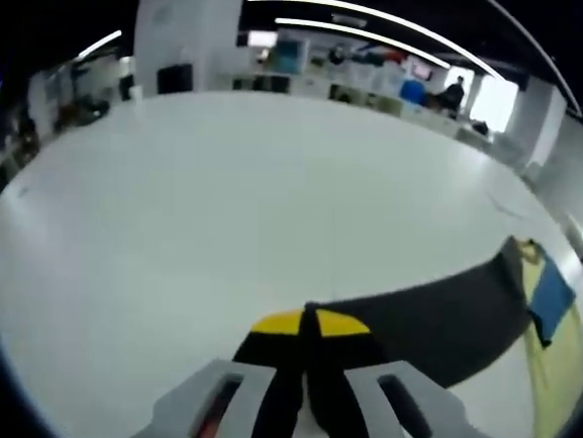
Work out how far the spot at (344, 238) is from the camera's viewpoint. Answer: 9 in
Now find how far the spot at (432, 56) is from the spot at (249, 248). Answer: 236 in
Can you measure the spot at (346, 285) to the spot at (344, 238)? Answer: 2 in
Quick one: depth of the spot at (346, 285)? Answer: 7 in
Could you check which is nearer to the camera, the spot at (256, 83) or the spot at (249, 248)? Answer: The spot at (249, 248)
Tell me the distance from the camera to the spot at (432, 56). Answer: 125 in
